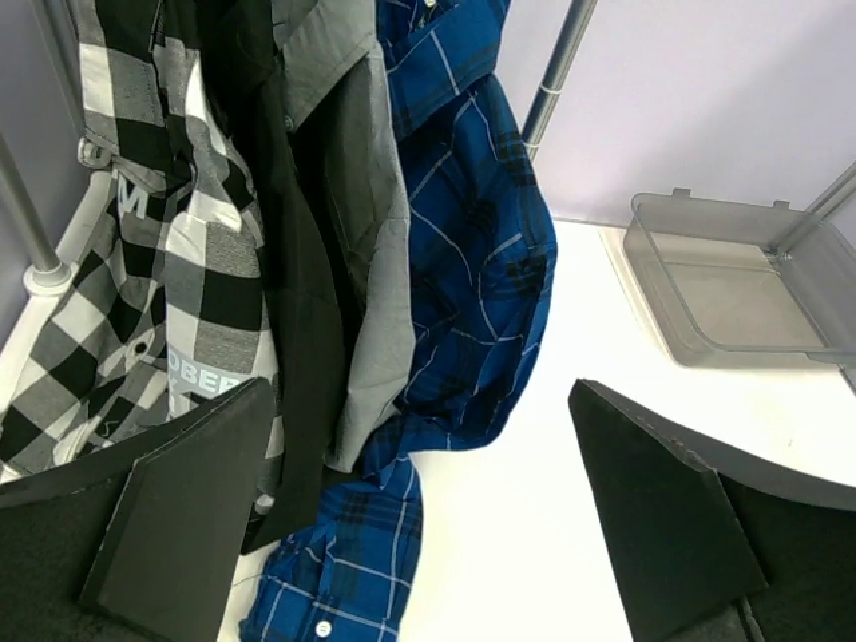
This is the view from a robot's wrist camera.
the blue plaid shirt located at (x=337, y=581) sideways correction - 8.2 centimetres to the left
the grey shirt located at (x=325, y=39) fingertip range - 26.8 centimetres
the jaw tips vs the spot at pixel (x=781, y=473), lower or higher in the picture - higher
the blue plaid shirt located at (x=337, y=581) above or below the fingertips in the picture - below
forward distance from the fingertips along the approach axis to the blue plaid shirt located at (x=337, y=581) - 4.6 centimetres
